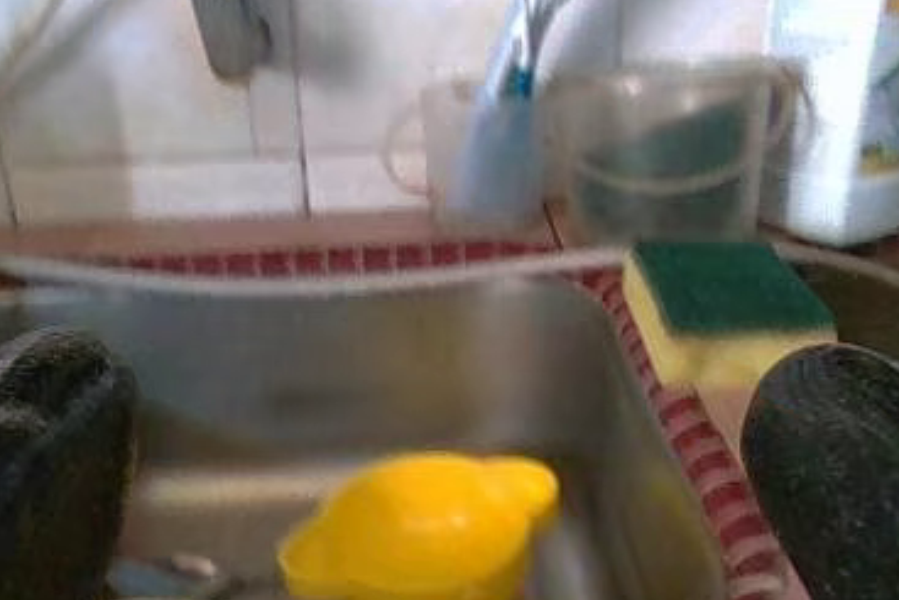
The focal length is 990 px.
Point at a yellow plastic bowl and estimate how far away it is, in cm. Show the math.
Pixel: (420, 542)
Edge pixels: (280, 547), (527, 547)
Apparent span = 527 − 280 = 247 px
Real span ≈ 12.0 cm
Depth = focal length × real span ÷ apparent span = 990 × 12.0 ÷ 247 = 48.1 cm
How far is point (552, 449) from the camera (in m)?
0.545
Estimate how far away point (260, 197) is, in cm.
62.0
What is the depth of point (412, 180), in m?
0.606
